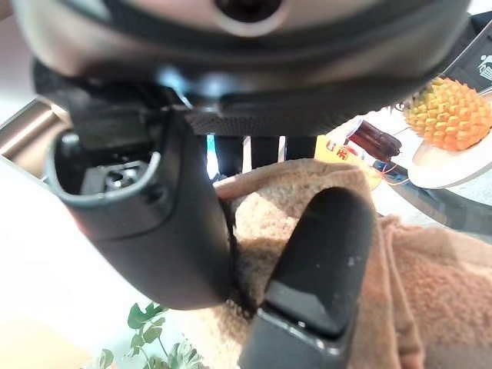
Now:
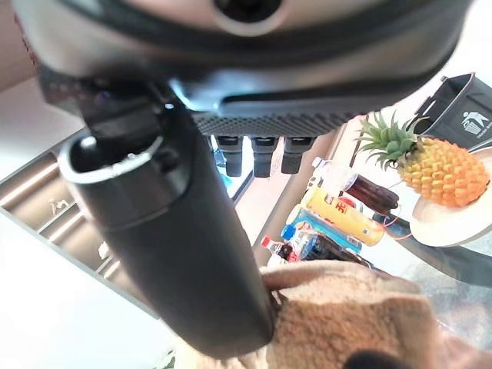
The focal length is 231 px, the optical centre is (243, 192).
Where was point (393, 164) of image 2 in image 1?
[399, 105]
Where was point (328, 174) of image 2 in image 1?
hidden
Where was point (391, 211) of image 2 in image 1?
[392, 158]
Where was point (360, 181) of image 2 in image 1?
[364, 126]
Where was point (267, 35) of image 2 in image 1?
on the gripper
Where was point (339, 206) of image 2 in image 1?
[340, 153]
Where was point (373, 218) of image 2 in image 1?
[373, 166]
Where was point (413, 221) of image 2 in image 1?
[412, 166]
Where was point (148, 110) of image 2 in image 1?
on the gripper
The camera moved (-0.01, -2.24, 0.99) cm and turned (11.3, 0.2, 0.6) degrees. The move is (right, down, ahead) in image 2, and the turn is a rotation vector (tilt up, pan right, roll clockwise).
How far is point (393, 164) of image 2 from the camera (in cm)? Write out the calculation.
Same point in image 1: (399, 105)
Lens distortion: small
Without the rotation = (399, 105) rotated by (-11.3, -0.2, -0.6) degrees = (389, 153)
Disparity in y = 153 - 164 = -11 px
Pixels from centre = 153 - 192 = -39 px
Depth = (focal length * move down - pixels from centre * move ahead) / disparity = (231 * (-2.24) - (-39) * 0.99) / (-11) = (-517.44 - (-38.61)) / (-11) = -478.83 / (-11) = 43.5 cm
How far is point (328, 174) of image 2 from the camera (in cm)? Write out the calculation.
Same point in image 1: hidden, so can't triangulate
Estimated depth: about 64.1 cm
